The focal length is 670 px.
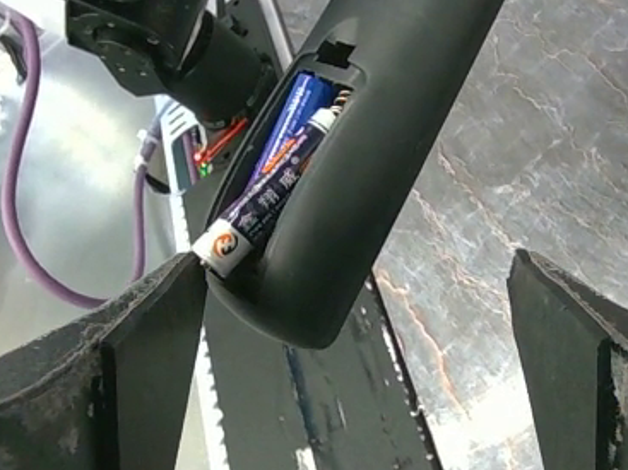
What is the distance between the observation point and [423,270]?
354mm

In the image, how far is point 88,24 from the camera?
1.231 feet

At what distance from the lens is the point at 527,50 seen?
36.2cm

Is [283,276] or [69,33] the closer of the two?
[283,276]

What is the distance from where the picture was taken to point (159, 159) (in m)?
0.53

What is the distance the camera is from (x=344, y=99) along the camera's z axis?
146 mm

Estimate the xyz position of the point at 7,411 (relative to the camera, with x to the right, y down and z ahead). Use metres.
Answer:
(-0.032, 0.018, 0.073)

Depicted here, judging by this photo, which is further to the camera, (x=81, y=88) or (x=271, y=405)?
(x=81, y=88)

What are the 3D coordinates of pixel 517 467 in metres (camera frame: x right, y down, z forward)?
(0.089, 0.101, 0.291)

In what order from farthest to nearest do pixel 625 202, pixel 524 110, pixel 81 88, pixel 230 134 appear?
pixel 81 88 → pixel 230 134 → pixel 524 110 → pixel 625 202

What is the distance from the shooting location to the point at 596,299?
0.11 metres

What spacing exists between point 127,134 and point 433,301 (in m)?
0.33

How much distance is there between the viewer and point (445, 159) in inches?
14.56

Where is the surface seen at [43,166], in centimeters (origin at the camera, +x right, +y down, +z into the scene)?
(-24.7, -6.4, 62.9)

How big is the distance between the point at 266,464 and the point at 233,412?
0.04 meters

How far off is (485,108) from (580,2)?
0.259 feet

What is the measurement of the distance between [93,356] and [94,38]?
13.03 inches

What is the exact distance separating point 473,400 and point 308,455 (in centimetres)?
9.3

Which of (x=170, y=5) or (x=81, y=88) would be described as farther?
(x=81, y=88)

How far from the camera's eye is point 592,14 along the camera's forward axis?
34.5 centimetres

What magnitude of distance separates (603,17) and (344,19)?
248mm

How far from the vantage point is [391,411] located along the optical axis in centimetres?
33.6

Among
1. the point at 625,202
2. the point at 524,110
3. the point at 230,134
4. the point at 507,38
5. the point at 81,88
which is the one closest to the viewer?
the point at 625,202
